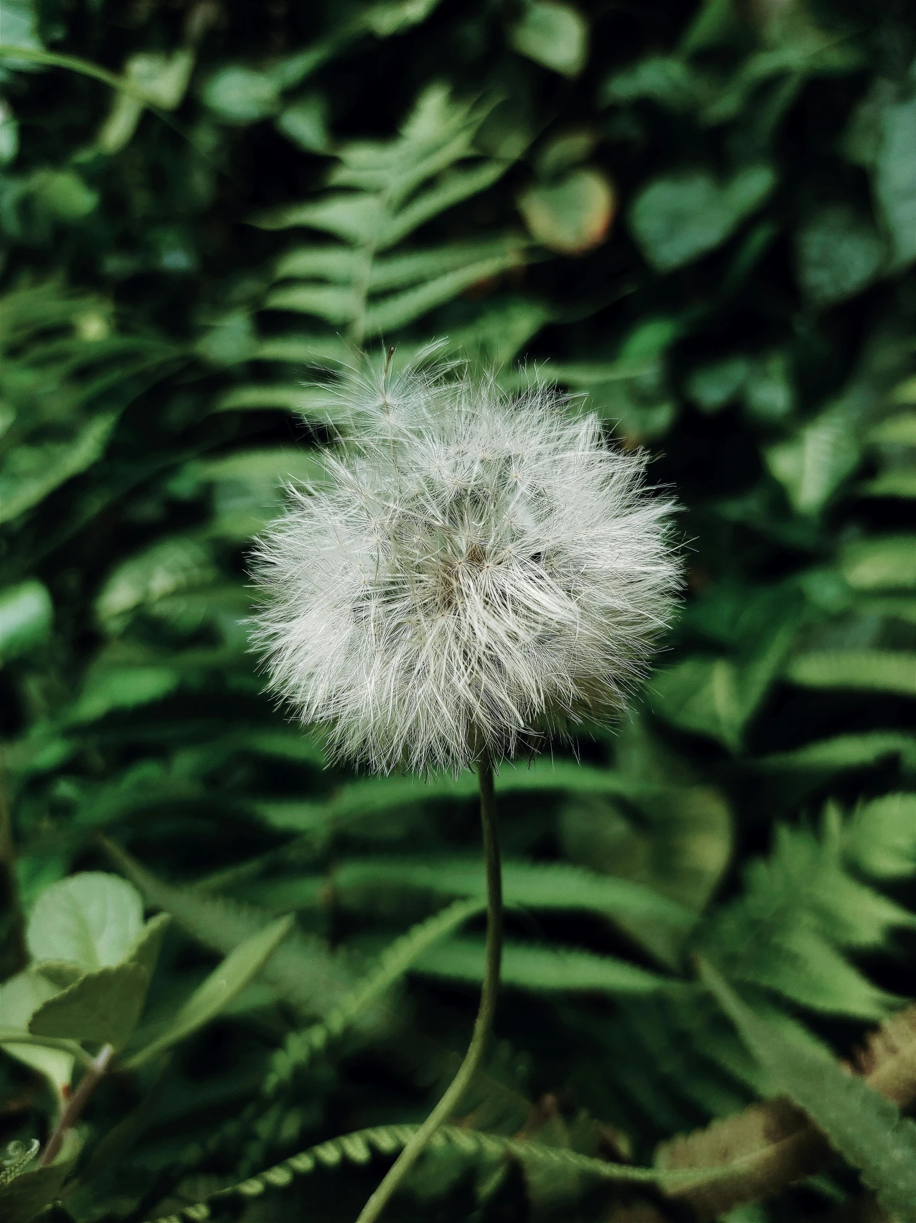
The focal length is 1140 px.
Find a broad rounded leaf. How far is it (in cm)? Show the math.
Pixel: (695, 213)
Edge pixels: (635, 239), (775, 176)
Span in the image = sqrt((775 - 635)^2 + (239 - 176)^2) = 154 px
True span ≈ 3.2 cm
Depth = focal length * true span / span in the image = 1140 * 3.2 / 154 = 23.7 cm
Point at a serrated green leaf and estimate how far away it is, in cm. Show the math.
Pixel: (522, 892)
Edge pixels: (336, 870), (693, 916)
Span in the image = sqrt((693 - 336)^2 + (916 - 870)^2) = 360 px
True span ≈ 5.8 cm
Depth = focal length * true span / span in the image = 1140 * 5.8 / 360 = 18.4 cm
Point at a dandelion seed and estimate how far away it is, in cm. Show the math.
Pixel: (463, 575)
Edge pixels: (272, 685), (643, 468)
Span in the image = sqrt((643 - 272)^2 + (685 - 468)^2) = 430 px
True span ≈ 4.8 cm
Depth = focal length * true span / span in the image = 1140 * 4.8 / 430 = 12.7 cm
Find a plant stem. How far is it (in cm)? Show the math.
Pixel: (76, 1104)
Edge pixels: (41, 1167), (110, 1045)
Span in the image = sqrt((110 - 41)^2 + (1167 - 1045)^2) = 140 px
True span ≈ 1.7 cm
Depth = focal length * true span / span in the image = 1140 * 1.7 / 140 = 13.8 cm
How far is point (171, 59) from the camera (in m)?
0.253
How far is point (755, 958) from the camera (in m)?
0.187
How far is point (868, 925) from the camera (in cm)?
18.2
